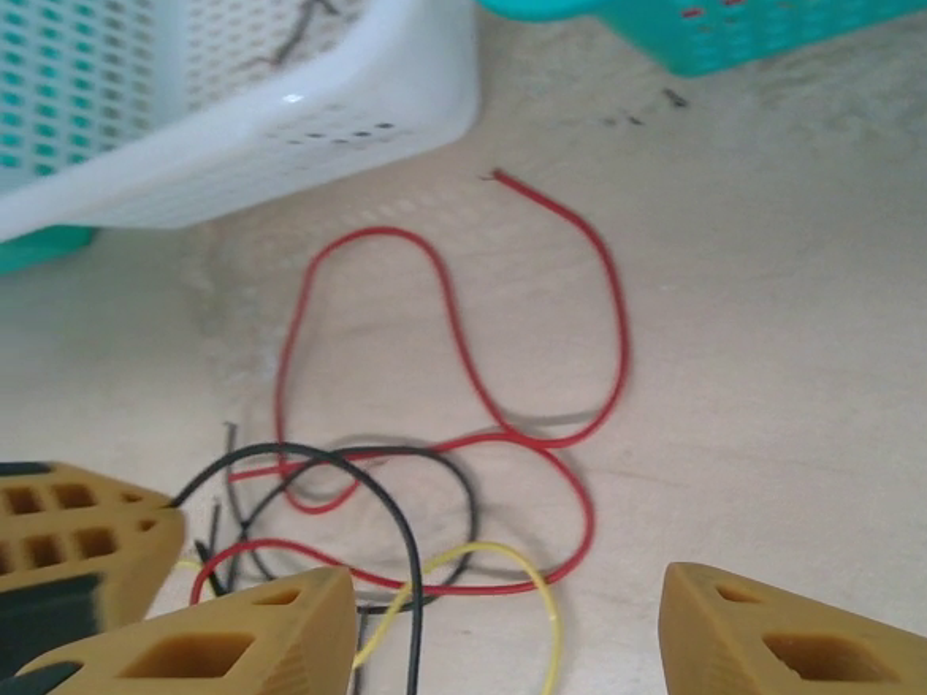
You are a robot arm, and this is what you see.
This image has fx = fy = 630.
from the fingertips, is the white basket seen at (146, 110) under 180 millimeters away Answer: no
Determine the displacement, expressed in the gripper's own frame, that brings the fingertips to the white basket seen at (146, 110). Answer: left by 200 millimeters; up by 46 millimeters; forward by 295 millimeters
